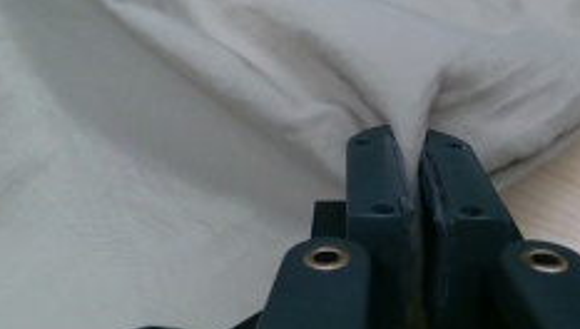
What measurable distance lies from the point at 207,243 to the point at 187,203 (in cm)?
1.4

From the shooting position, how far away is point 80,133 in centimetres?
17.9

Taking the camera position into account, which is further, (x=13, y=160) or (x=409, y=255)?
(x=13, y=160)

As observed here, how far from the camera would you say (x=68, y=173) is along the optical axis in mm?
179

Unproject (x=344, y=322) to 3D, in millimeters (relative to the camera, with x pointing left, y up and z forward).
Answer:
(-6, -17, 60)

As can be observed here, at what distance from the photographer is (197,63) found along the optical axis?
0.134m

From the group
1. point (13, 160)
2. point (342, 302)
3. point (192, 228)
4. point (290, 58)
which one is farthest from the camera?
point (13, 160)

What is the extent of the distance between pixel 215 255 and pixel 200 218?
1.2 cm

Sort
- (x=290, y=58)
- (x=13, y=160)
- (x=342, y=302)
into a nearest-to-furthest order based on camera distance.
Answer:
(x=342, y=302) → (x=290, y=58) → (x=13, y=160)

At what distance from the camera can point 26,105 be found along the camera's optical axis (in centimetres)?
18.0

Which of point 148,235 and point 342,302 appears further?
point 148,235

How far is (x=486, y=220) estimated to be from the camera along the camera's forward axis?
0.073 metres

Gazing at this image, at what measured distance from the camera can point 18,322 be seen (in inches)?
6.38

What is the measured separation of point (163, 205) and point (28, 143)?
51mm

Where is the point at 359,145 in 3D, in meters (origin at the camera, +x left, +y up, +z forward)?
(-0.013, 0.003, 0.096)

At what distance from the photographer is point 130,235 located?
0.165m

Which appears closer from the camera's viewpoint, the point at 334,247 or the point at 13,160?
the point at 334,247

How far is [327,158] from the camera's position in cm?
11.4

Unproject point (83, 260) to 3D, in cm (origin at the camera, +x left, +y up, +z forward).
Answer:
(6.0, -2.8, 16.9)

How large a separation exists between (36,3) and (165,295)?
99 millimetres

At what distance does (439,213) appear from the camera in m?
0.080
